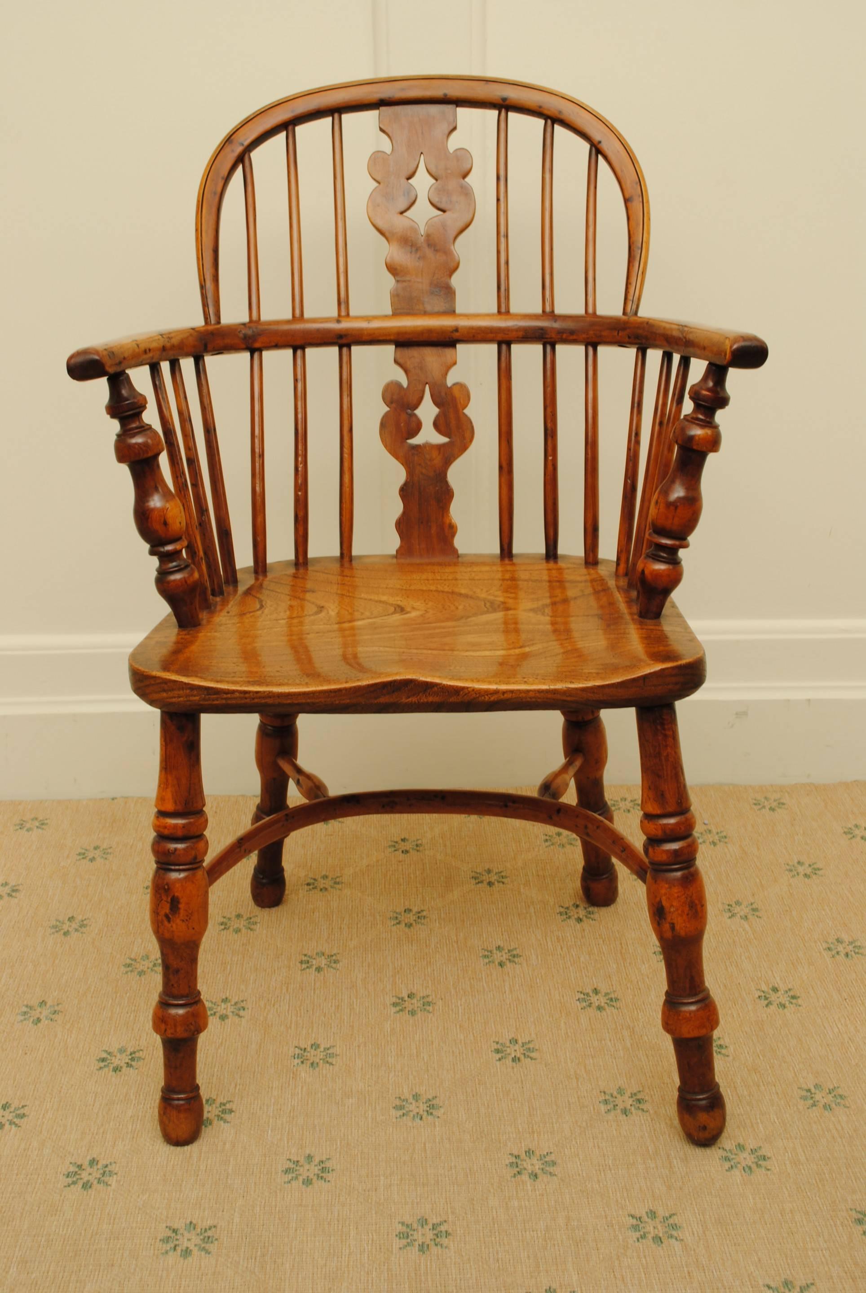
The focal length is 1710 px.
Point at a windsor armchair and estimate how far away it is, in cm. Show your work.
Location: (425, 588)
Edges: (409, 84), (696, 1139)
Size in the image = √((696 - 409)² + (1139 - 84)²) = 1093 px
Physical size ≈ 86.8 cm
Distance = focal length · physical size / size in the image = 1710 · 86.8 / 1093 = 135.8 cm
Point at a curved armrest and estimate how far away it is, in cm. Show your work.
Location: (423, 335)
Edges: (66, 361), (760, 340)
Size in the image = √((760 - 66)² + (361 - 340)²) = 694 px
Physical size ≈ 59.8 cm
Distance = focal length · physical size / size in the image = 1710 · 59.8 / 694 = 147.3 cm
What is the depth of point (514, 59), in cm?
167.5
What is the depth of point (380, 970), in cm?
153.1
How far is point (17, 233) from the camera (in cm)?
171.5
